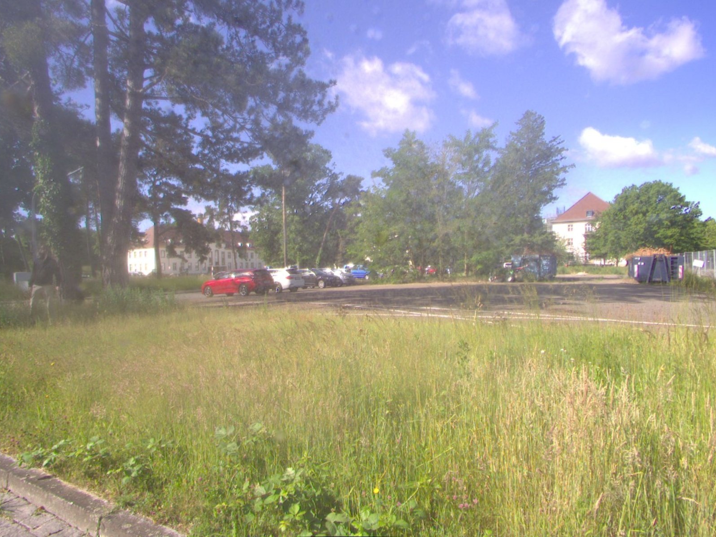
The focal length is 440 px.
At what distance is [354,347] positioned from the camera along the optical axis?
5.58m

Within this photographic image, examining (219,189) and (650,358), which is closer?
(650,358)

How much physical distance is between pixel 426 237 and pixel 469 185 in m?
4.71

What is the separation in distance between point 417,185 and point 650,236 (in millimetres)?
56550

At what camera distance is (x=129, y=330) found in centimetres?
750

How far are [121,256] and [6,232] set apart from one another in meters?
32.1

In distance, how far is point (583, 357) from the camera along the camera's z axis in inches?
175

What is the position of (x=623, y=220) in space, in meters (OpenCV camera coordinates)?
(39.54, -6.85, 66.91)

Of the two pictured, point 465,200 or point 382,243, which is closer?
point 465,200

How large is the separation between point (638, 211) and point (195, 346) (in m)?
75.7

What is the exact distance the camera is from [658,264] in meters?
26.3

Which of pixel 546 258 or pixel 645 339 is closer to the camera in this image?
pixel 645 339

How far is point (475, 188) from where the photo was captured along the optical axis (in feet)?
100

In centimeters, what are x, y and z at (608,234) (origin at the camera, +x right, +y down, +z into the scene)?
(3862, -502, 6913)

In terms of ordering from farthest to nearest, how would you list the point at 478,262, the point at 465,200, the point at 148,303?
the point at 478,262 > the point at 465,200 > the point at 148,303

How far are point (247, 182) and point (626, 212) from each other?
228ft

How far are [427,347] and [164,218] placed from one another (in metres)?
45.2

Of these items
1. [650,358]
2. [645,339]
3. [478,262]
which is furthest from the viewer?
[478,262]

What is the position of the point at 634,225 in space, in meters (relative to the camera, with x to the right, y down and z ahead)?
(40.63, -6.11, 65.99)

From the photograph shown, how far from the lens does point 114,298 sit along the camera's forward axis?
1042cm

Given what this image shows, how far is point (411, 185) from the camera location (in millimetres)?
29152

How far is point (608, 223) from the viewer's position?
69.9 m

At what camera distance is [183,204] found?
1669 inches
